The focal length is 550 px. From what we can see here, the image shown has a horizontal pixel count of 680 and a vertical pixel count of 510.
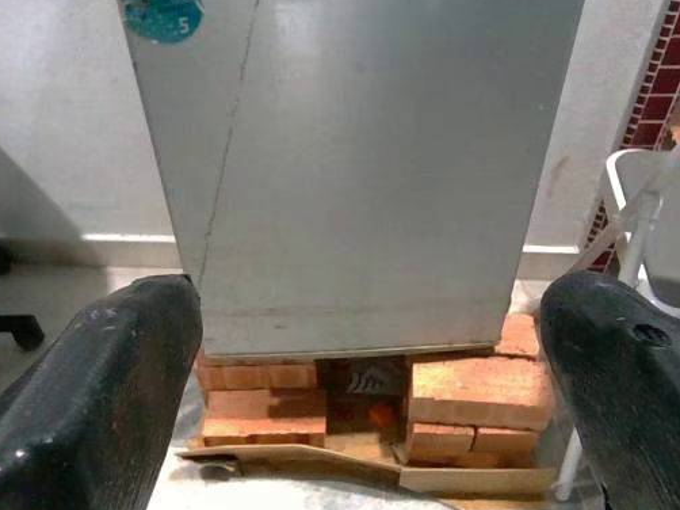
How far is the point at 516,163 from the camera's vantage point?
2.132 ft

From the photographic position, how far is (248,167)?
62.7 cm

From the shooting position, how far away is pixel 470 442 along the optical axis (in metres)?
0.835

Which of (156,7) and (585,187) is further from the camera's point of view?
(585,187)

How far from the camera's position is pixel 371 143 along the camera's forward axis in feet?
2.024

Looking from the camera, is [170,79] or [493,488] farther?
[493,488]

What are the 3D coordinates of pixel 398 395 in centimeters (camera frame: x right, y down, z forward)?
(10.7, 25.7, 100.0)

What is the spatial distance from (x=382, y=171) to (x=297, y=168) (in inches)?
3.87

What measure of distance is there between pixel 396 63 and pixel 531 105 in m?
0.162

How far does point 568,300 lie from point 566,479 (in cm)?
87.4

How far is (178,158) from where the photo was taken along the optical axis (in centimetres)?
61.8

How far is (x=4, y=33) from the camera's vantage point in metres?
1.016

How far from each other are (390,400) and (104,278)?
74.7cm

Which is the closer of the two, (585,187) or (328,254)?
(328,254)

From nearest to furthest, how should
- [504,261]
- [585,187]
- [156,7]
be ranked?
[156,7] → [504,261] → [585,187]

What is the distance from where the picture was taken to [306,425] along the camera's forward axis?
0.900 meters

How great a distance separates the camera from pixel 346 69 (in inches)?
22.24

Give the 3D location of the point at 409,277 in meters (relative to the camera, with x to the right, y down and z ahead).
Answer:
(0.094, 0.031, 0.745)

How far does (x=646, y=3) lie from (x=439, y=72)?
0.591m

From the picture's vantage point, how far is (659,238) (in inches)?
28.96

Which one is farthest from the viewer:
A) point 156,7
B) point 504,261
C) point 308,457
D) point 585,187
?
point 585,187

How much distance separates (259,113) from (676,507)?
0.568 meters

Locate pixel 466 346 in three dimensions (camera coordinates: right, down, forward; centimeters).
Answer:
(19.2, 13.9, 83.3)
